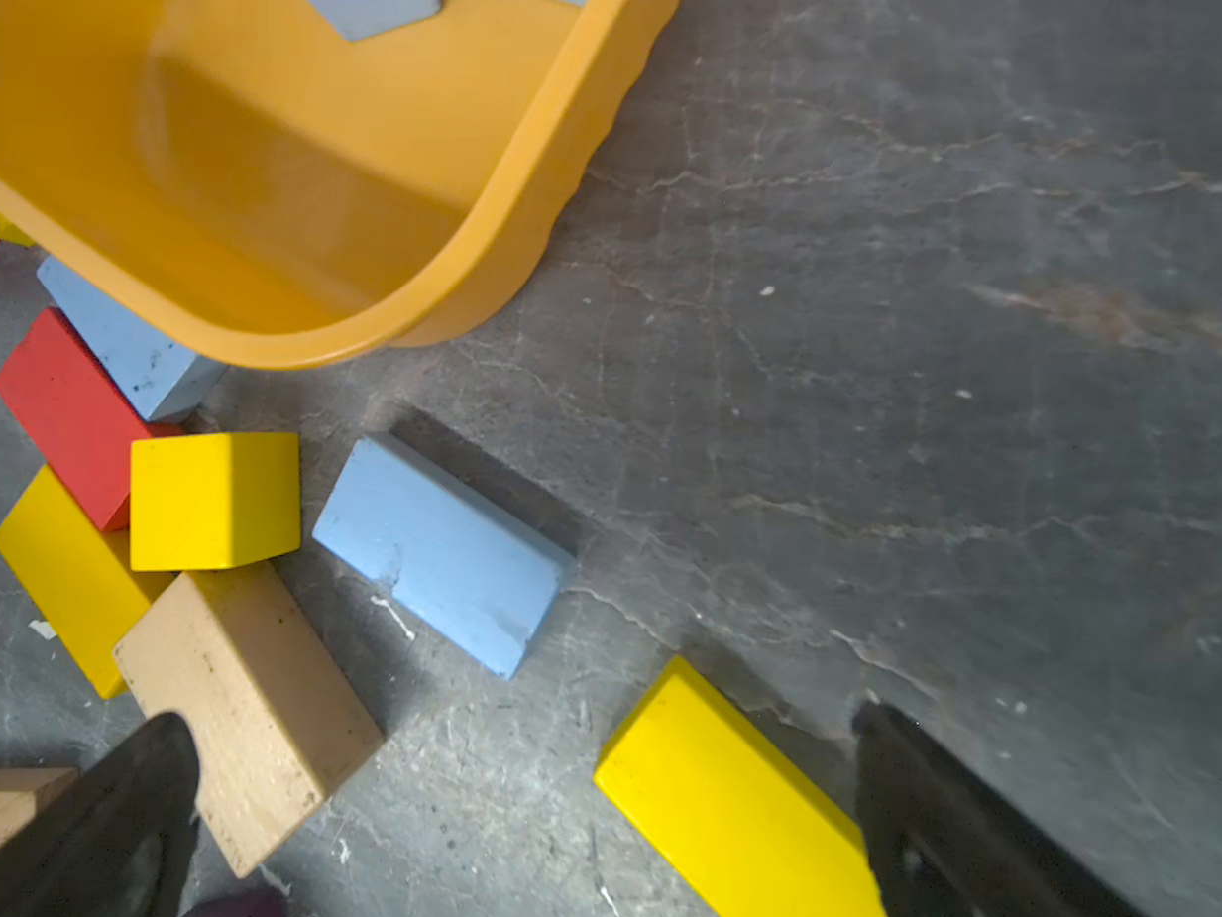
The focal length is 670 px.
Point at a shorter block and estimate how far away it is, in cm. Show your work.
Location: (222, 655)
Endpoints: (168, 587), (313, 813)
Apparent span = sqrt((313 - 168)^2 + (813 - 587)^2) = 269 px
True span ≈ 5.9 cm
Depth = focal length * true span / apparent span = 670 * 5.9 / 269 = 14.7 cm
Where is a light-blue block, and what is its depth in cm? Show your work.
Location: (407, 523)
Endpoints: (335, 484), (542, 619)
Apparent span = sqrt((542 - 335)^2 + (619 - 484)^2) = 247 px
True span ≈ 6.0 cm
Depth = focal length * true span / apparent span = 670 * 6.0 / 247 = 16.3 cm
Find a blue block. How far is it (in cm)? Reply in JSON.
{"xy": [163, 375], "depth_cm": 18.4}
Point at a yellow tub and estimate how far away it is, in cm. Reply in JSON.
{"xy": [308, 193], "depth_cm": 19.1}
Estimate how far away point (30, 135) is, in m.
0.168
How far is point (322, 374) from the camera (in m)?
0.189
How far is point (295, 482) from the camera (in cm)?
18.4
